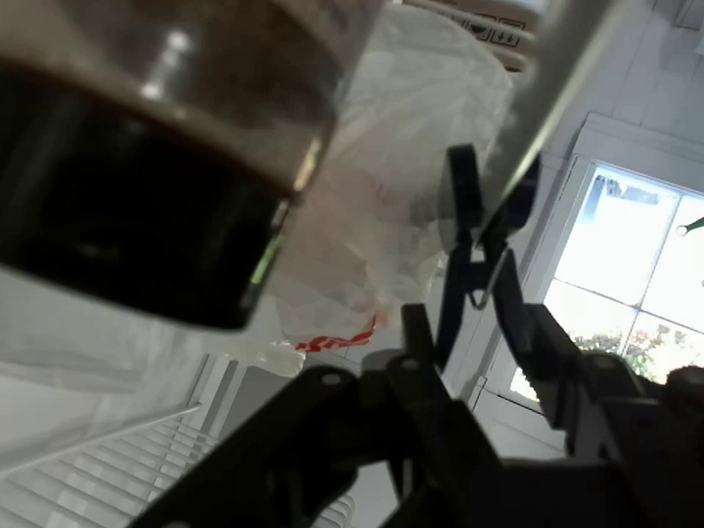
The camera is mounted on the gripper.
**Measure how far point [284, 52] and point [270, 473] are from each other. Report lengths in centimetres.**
6.6cm

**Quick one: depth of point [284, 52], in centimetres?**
6.8cm

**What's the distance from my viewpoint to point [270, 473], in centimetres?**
9.0cm

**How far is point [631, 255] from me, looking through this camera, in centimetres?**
137.6cm

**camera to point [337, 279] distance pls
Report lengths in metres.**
0.193m

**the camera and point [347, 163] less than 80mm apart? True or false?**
false

